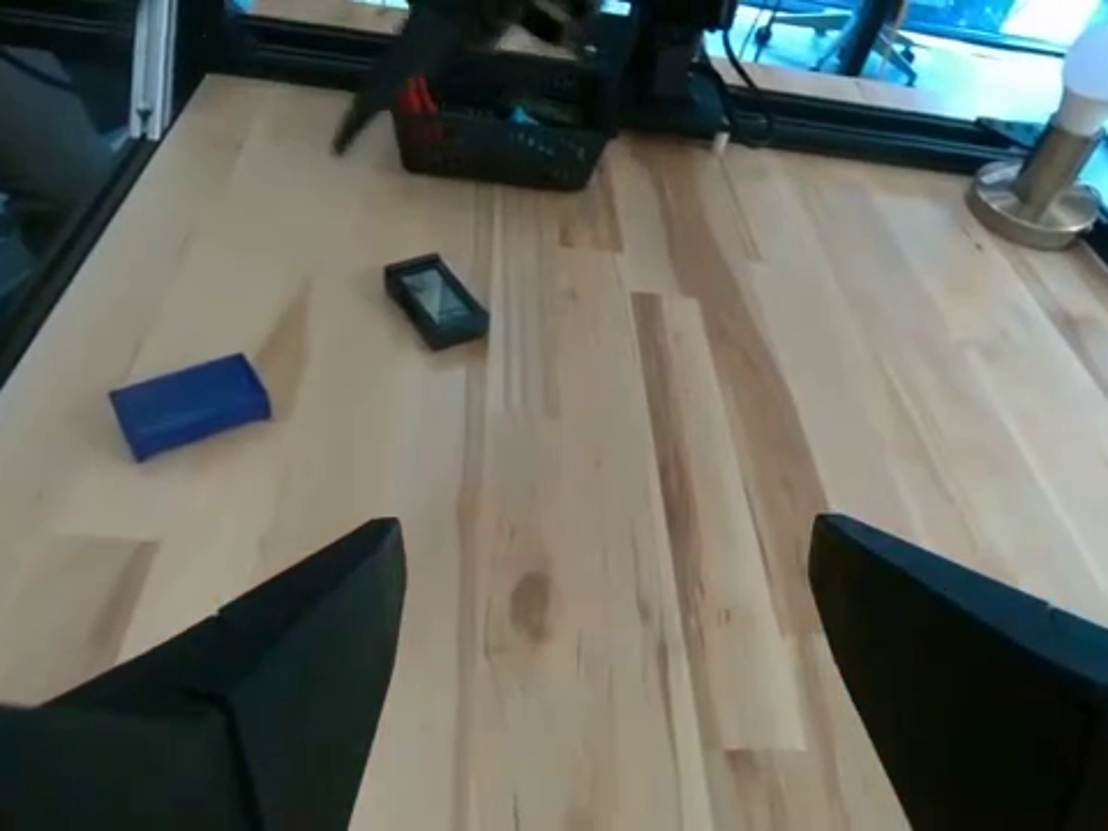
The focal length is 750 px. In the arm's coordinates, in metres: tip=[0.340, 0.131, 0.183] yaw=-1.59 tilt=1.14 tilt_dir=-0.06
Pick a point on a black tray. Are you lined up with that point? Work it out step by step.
Black tray: at (502, 139)
Spot straight below the gripper: below the picture
Gap right in the picture ≈ -0.032 m
Gap up in the picture ≈ 0.421 m
Picture right, in the arm's axes = (cos(yaw), sin(yaw)) = (cos(-1.59), sin(-1.59)) = (-0.019, -1.000)
Picture up, in the arm's axes = (-sin(yaw), cos(yaw)) = (1.000, -0.019)
Move = gap right × picture right + gap up × picture up = -0.032 × (-0.019, -1.000) + 0.421 × (1.000, -0.019) = (0.422, 0.024) m
Target = tip + move = (0.340, 0.131) + (0.422, 0.024) = (0.762, 0.155) m
Distance to move = √(0.422² + 0.024²) = 0.423 m
Lined up (within 0.02 m)? 0.423 ≥ 0.02, so no
